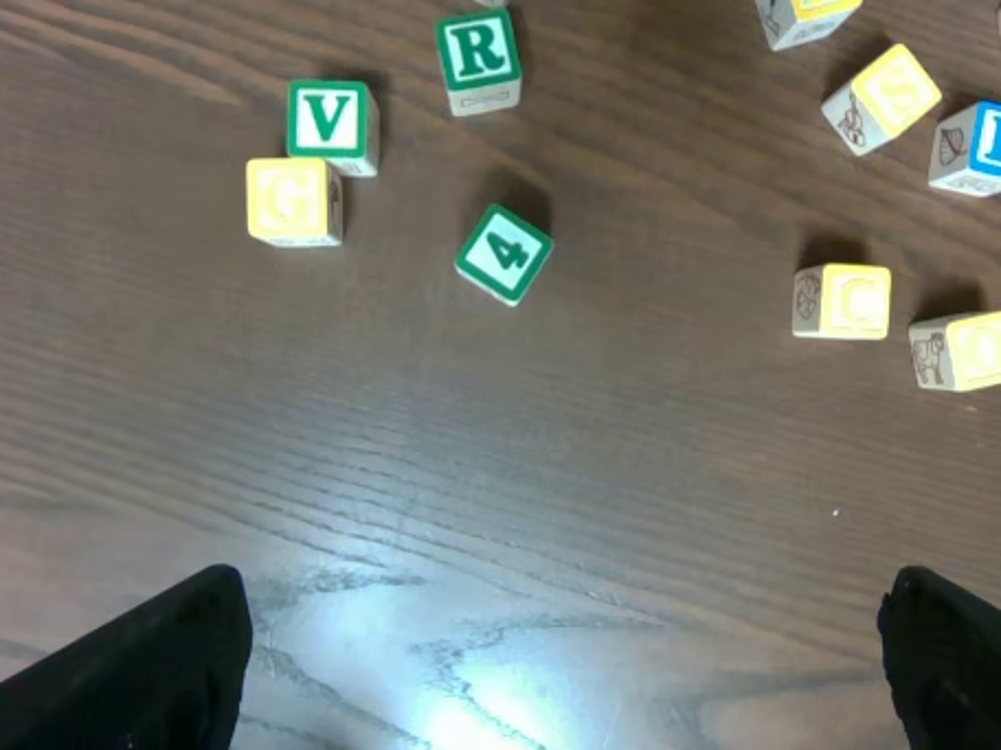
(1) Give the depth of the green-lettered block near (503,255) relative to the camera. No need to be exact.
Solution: about 0.28 metres
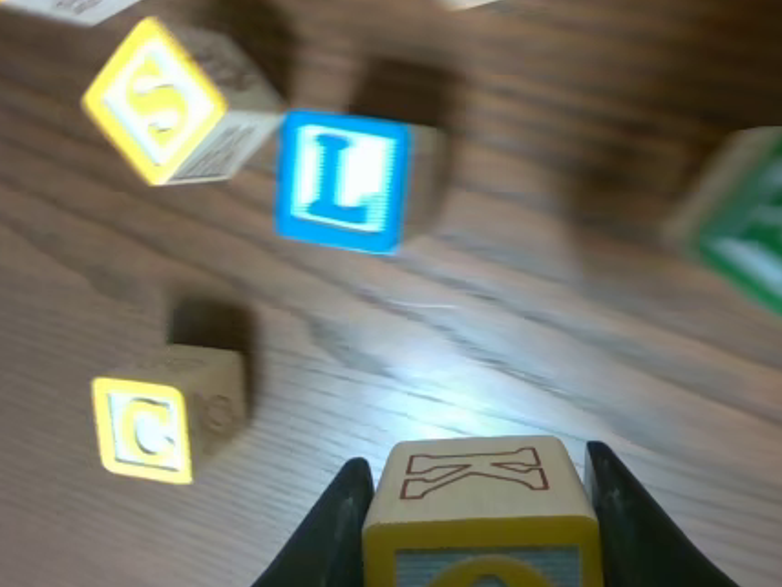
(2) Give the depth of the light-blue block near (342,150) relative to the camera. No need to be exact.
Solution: about 0.13 metres
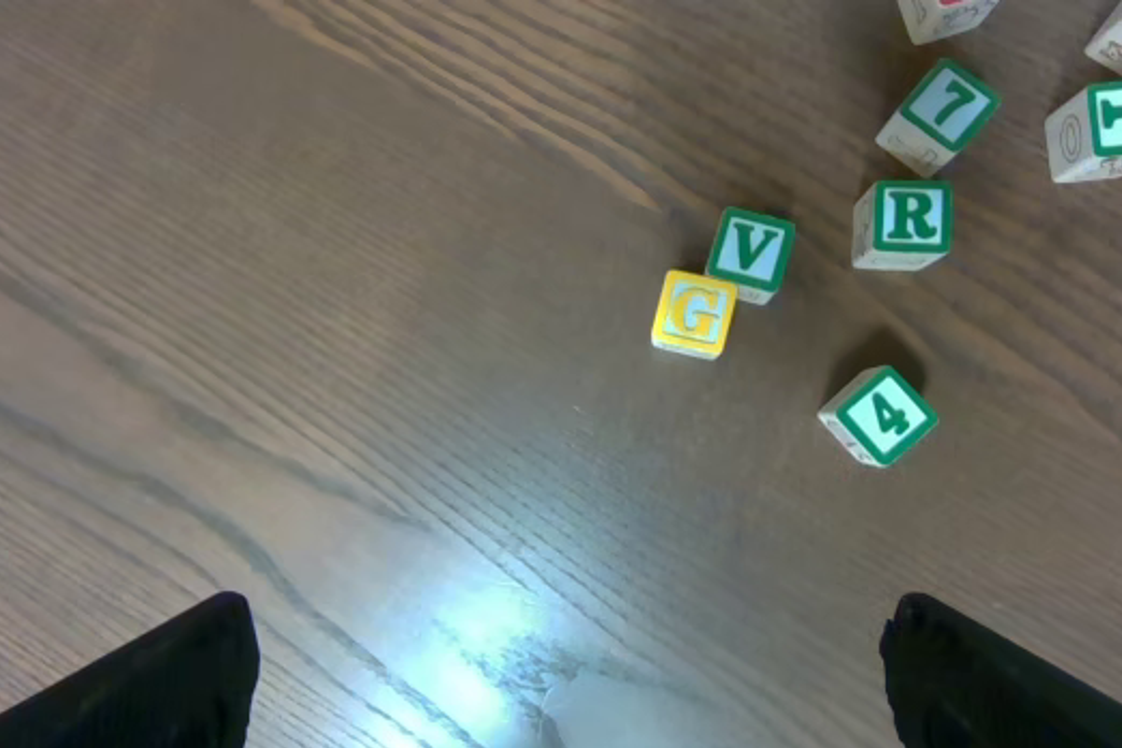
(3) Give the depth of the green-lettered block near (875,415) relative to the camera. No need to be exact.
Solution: about 0.28 metres
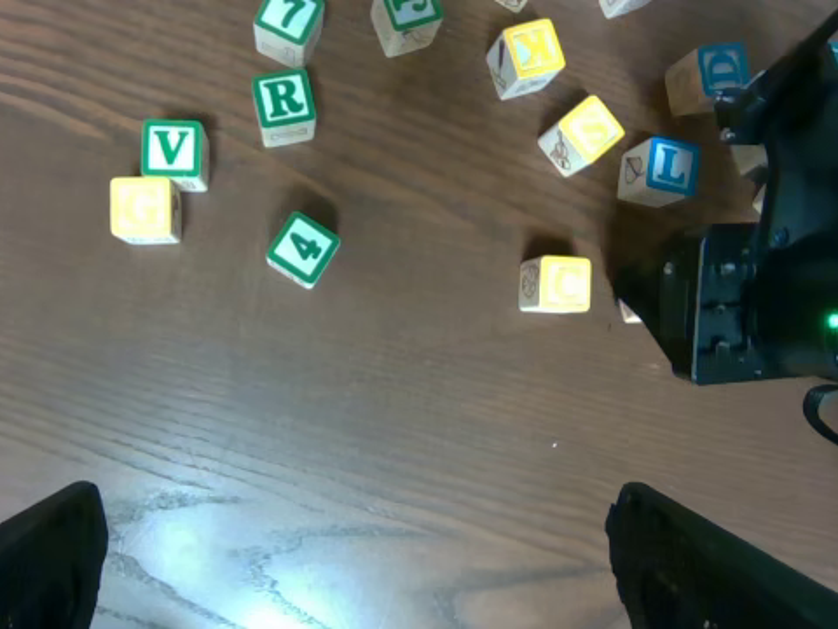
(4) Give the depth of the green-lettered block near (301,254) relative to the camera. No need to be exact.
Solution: about 0.30 metres
